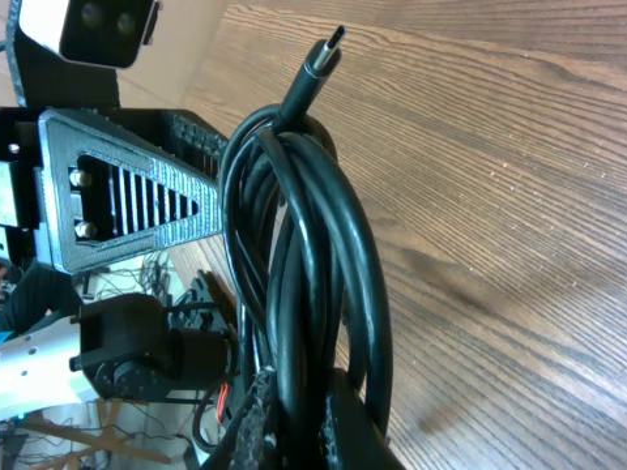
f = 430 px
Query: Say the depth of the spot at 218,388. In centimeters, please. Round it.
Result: 44
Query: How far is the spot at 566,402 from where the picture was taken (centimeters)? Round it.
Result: 24
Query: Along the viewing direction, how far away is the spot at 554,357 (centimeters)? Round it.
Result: 25
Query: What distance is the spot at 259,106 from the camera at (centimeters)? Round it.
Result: 61
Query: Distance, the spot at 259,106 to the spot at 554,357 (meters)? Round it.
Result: 0.50
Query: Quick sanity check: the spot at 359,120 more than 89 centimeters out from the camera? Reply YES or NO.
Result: NO.
